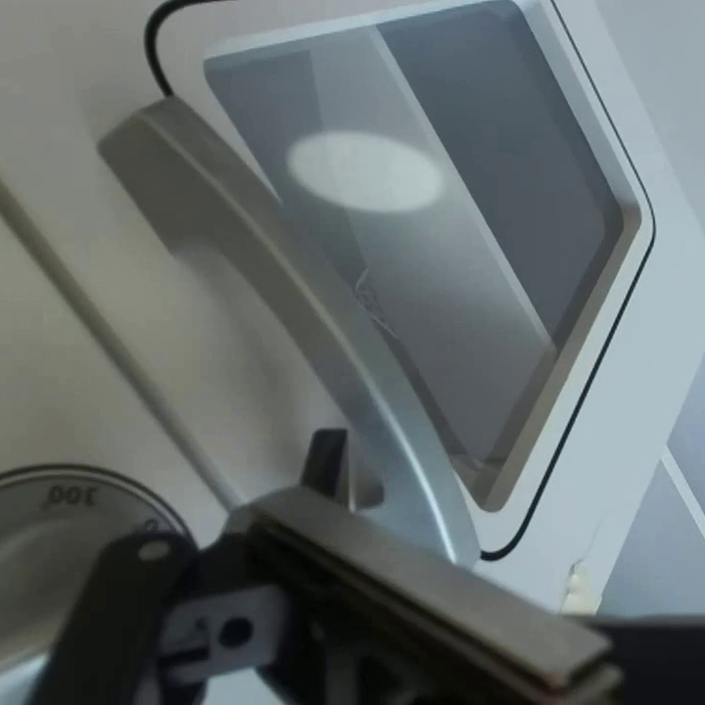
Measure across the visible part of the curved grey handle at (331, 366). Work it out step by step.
True size ≈ 12.2 cm
Edges: (141, 111), (475, 559)
Size in pixels = √((475 - 141)² + (559 - 111)²) = 559 px
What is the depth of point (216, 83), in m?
0.186
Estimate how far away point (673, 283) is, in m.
0.339
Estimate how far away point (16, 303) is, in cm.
13.1
